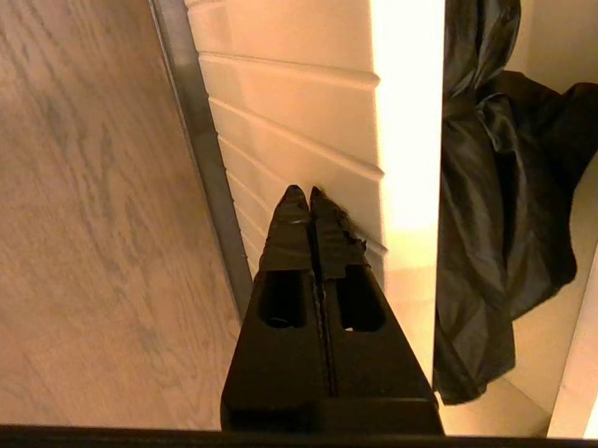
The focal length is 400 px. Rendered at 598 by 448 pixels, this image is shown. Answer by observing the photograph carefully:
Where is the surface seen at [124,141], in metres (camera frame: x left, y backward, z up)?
(0.196, -0.438, 0.092)

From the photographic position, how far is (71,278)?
0.469 m

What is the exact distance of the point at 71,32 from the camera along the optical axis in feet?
1.223

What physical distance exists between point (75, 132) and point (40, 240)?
0.132 metres

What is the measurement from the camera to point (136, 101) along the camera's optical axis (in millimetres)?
426

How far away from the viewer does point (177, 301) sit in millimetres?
552

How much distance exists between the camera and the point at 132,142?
442 millimetres

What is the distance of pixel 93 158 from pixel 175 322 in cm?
25.7

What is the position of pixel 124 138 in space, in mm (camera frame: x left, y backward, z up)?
(196, -436, 96)

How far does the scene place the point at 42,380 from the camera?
49.7 centimetres

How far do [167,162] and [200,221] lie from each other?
0.091 m

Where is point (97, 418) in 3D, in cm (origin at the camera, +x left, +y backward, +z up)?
(29.1, -55.7, -28.1)

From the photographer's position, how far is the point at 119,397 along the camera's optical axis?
56.5 centimetres

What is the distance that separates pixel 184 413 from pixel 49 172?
432mm

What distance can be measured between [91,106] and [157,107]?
0.222 feet

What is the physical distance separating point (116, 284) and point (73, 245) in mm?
75

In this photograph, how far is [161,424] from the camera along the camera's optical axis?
614 mm

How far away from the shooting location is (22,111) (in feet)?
1.251
